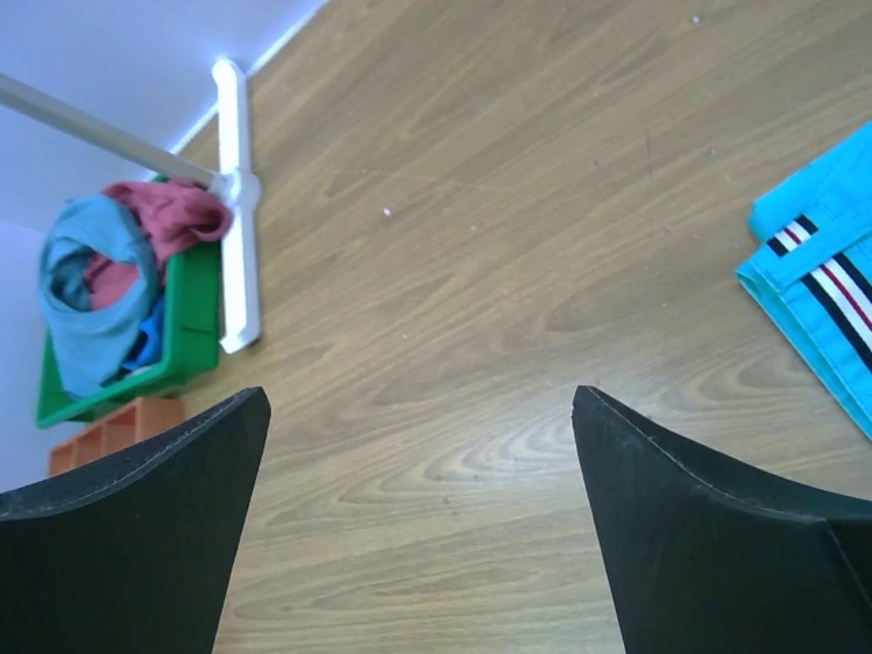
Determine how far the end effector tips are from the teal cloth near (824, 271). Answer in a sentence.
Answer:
I estimate 0.194 m.
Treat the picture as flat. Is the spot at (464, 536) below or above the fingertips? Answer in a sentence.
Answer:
The spot at (464, 536) appears below the fingertips in the picture.
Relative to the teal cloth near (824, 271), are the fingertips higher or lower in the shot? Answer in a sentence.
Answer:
In the shot, the fingertips appear lower than the teal cloth near (824, 271).
